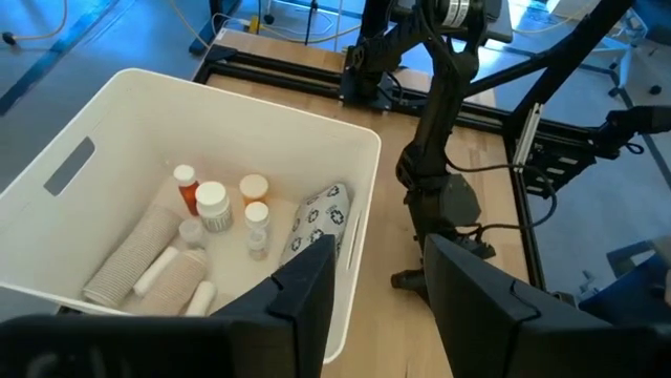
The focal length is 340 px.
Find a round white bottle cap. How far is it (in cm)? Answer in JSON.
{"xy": [257, 214], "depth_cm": 52.8}
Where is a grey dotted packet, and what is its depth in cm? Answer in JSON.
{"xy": [322, 211], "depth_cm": 51.6}
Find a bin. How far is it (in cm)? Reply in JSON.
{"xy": [159, 122], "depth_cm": 51.7}
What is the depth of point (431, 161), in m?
0.547
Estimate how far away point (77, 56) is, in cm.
195.6
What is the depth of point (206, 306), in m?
0.494
